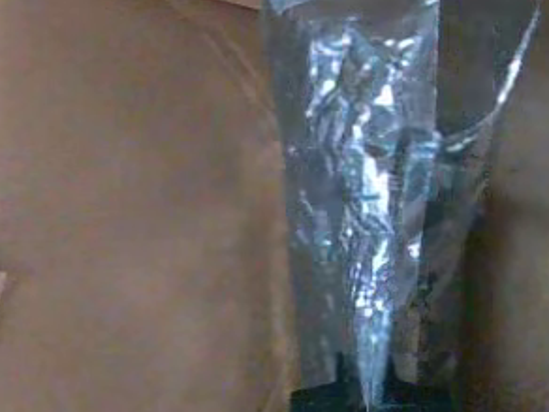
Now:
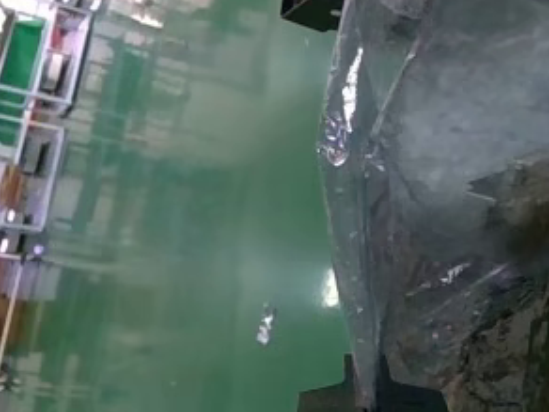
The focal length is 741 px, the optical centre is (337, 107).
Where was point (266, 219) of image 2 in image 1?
hidden
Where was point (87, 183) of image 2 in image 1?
out of view
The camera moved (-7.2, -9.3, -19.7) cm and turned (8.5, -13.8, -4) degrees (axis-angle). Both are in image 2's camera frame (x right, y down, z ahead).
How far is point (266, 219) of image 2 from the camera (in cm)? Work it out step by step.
In image 1: hidden, so can't triangulate
Depth by eye: about 290.1 cm
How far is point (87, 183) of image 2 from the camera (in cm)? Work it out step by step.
In image 1: out of view, so can't triangulate
Depth by eye: about 566.0 cm
